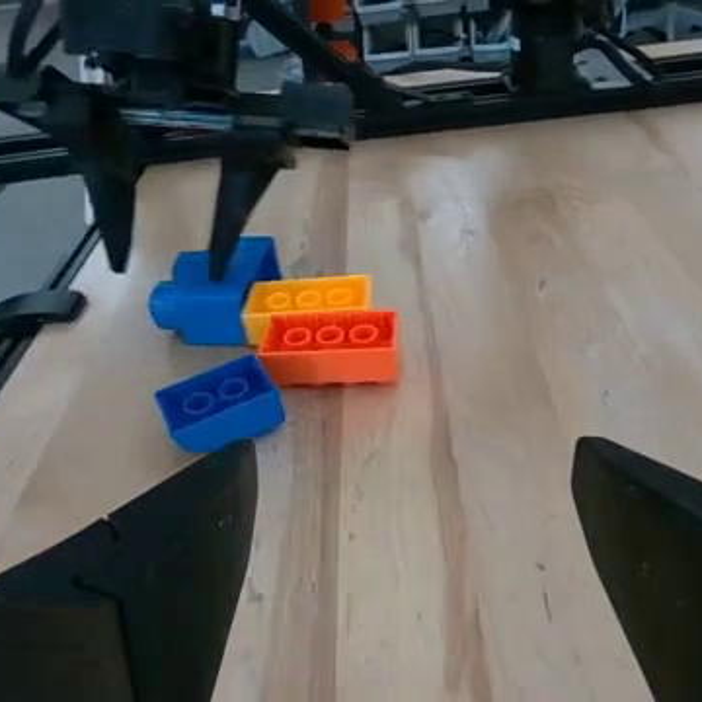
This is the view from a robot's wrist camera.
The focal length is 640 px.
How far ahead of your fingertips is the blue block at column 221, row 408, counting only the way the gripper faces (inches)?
Roughly 6.1 in.
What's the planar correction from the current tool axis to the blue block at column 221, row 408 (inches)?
Left 2.7 in, then down 2.5 in.
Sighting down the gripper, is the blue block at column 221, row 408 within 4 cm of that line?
No.
